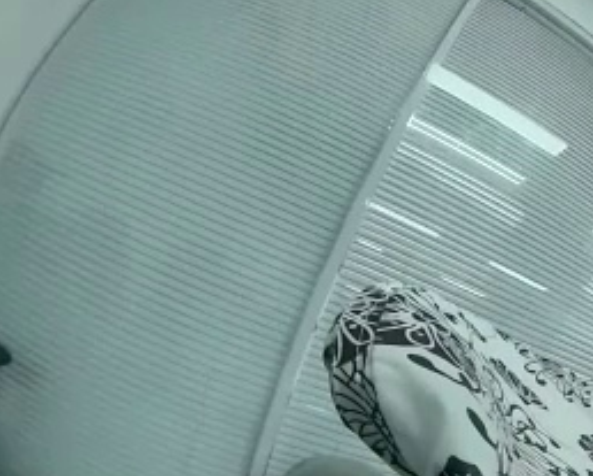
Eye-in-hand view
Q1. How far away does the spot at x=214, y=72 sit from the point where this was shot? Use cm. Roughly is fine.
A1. 52 cm

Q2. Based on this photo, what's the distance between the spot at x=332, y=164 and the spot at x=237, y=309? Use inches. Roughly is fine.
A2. 10 in

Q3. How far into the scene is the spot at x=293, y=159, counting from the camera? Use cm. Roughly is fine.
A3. 51 cm

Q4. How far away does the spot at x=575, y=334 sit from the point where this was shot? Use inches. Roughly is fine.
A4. 17 in

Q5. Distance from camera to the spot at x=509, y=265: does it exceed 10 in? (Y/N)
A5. Y

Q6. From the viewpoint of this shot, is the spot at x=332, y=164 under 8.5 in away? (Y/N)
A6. N

